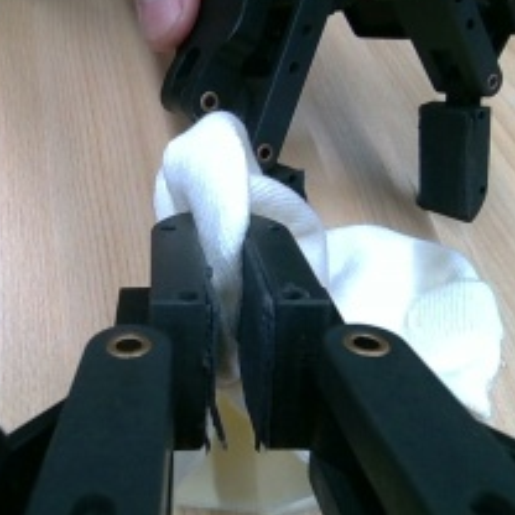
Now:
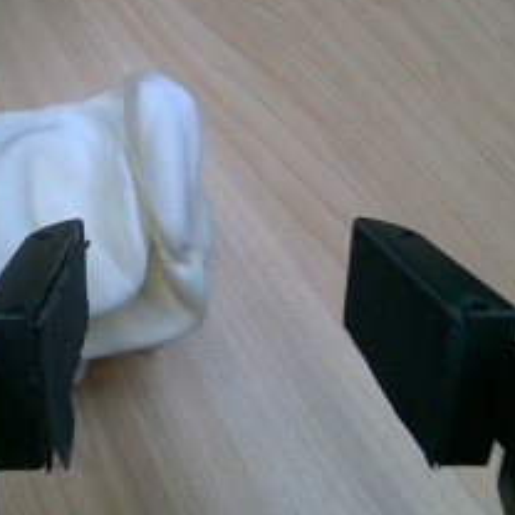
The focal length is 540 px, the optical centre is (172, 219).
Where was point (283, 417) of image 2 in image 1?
out of view
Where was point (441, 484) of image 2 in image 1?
out of view
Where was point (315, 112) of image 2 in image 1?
out of view
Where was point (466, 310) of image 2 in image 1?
on the gripper
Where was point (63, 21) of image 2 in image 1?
hidden
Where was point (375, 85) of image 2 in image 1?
out of view
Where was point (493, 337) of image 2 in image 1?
on the gripper
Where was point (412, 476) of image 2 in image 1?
out of view
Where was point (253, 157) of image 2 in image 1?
out of view
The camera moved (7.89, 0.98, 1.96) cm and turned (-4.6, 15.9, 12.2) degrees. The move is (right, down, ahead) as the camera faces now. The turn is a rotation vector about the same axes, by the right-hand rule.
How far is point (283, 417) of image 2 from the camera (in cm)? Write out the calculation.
In image 1: out of view, so can't triangulate
Estimated depth: about 16.1 cm
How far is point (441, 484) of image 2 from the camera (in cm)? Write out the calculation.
In image 1: out of view, so can't triangulate
Estimated depth: about 16.3 cm
